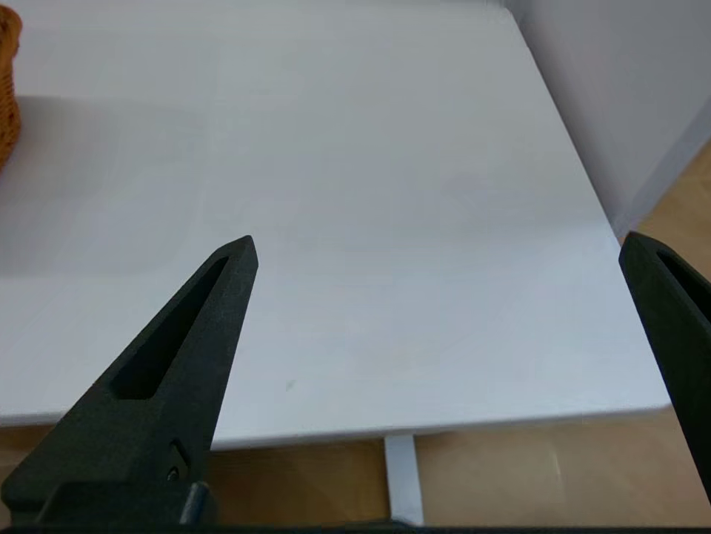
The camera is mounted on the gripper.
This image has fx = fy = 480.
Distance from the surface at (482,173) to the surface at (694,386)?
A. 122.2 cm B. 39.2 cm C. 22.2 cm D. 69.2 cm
B

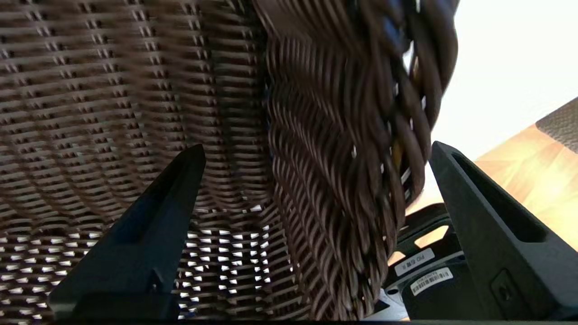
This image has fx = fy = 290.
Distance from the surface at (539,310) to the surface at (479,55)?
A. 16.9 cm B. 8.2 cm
A

